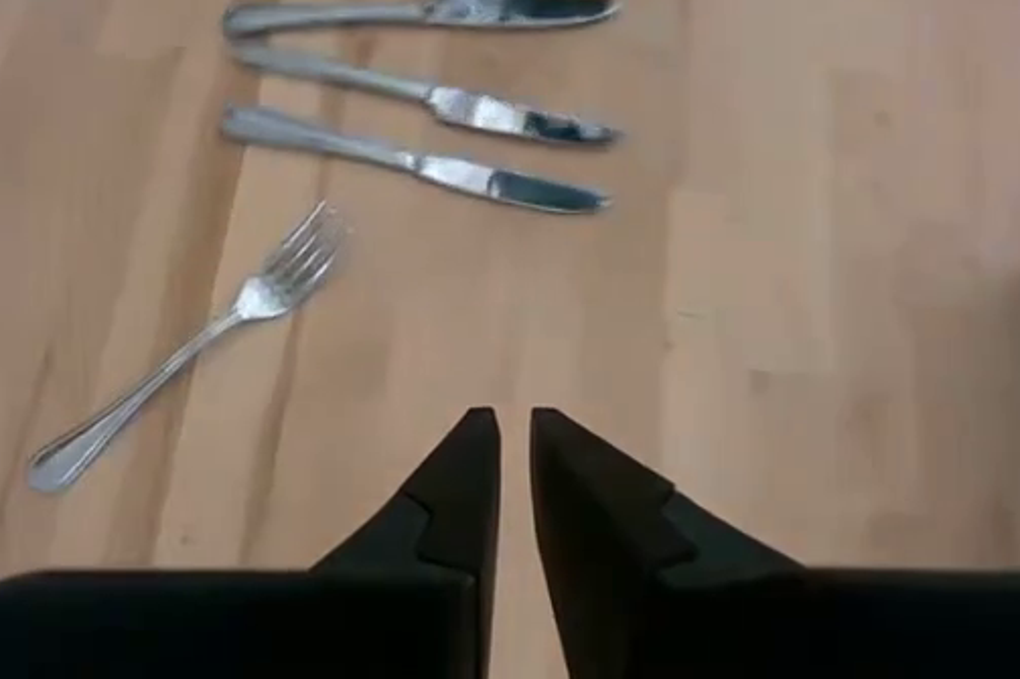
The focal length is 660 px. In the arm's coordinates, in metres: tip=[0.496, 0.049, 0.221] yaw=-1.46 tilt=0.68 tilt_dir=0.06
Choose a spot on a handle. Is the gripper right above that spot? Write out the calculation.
Handle: pixel (254, 124)
Spot straight below the gripper: (457, 495)
Gap right in the image ≈ -0.111 m
Gap up in the image ≈ 0.191 m
Image right, in the arm's axes = (cos(yaw), sin(yaw)) = (cos(-1.46), sin(-1.46)) = (0.111, -0.994)
Image up, in the arm's axes = (-sin(yaw), cos(yaw)) = (0.994, 0.111)
Move = gap right · image right + gap up · image up = -0.111 · (0.111, -0.994) + 0.191 · (0.994, 0.111) = (0.178, 0.132) m
Target = tip + move = (0.496, 0.049) + (0.178, 0.132) = (0.674, 0.181) m
Length of the move = √(0.178² + 0.132²) = 0.222 m
Lined up (within 0.02 m)? 0.222 ≥ 0.02, so no
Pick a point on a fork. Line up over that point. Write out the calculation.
Fork: pixel (295, 270)
Spot straight below the gripper: (457, 495)
Gap right in the image ≈ -0.083 m
Gap up in the image ≈ 0.111 m
Image right, in the arm's axes = (cos(yaw), sin(yaw)) = (cos(-1.46), sin(-1.46)) = (0.111, -0.994)
Image up, in the arm's axes = (-sin(yaw), cos(yaw)) = (0.994, 0.111)
Move = gap right · image right + gap up · image up = -0.083 · (0.111, -0.994) + 0.111 · (0.994, 0.111) = (0.101, 0.095) m
Target = tip + move = (0.496, 0.049) + (0.101, 0.095) = (0.597, 0.144) m
Length of the move = √(0.101² + 0.095²) = 0.139 m
Lined up to begin with (within 0.02 m)? 0.139 ≥ 0.02, so no
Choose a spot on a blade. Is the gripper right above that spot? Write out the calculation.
Blade: pixel (471, 110)
Spot straight below the gripper: (457, 495)
Gap right in the image ≈ 0.007 m
Gap up in the image ≈ 0.207 m
Image right, in the arm's axes = (cos(yaw), sin(yaw)) = (cos(-1.46), sin(-1.46)) = (0.111, -0.994)
Image up, in the arm's axes = (-sin(yaw), cos(yaw)) = (0.994, 0.111)
Move = gap right · image right + gap up · image up = 0.007 · (0.111, -0.994) + 0.207 · (0.994, 0.111) = (0.207, 0.016) m
Target = tip + move = (0.496, 0.049) + (0.207, 0.016) = (0.703, 0.065) m
Length of the move = √(0.207² + 0.016²) = 0.208 m
Lined up (within 0.02 m)? 0.208 ≥ 0.02, so no
